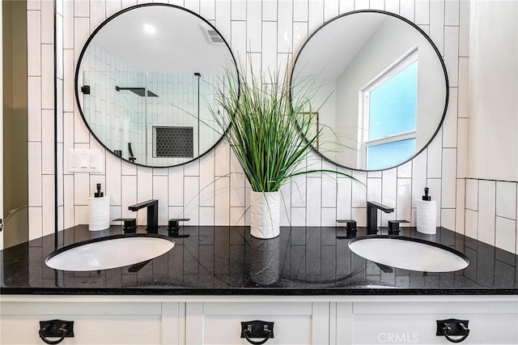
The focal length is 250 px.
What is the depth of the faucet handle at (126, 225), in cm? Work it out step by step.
Edge pixels: (112, 221), (136, 221)
Real size: about 11.0 cm
Size in pixels = 136 - 112 = 24 px
Depth = focal length * real size / size in pixels = 250 * 11.0 / 24 = 114.6 cm
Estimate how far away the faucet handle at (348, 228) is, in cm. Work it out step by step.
Edge pixels: (336, 221), (356, 221)
Real size: about 9.3 cm
Size in pixels = 356 - 336 = 20 px
Depth = focal length * real size / size in pixels = 250 * 9.3 / 20 = 116.2 cm
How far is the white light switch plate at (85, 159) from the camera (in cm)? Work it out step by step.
Edge pixels: (67, 160), (102, 160)
Real size: about 17.2 cm
Size in pixels = 102 - 67 = 35 px
Depth = focal length * real size / size in pixels = 250 * 17.2 / 35 = 122.9 cm
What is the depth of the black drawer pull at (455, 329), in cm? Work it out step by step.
Edge pixels: (436, 330), (470, 330)
Real size: about 9.3 cm
Size in pixels = 470 - 436 = 34 px
Depth = focal length * real size / size in pixels = 250 * 9.3 / 34 = 68.4 cm
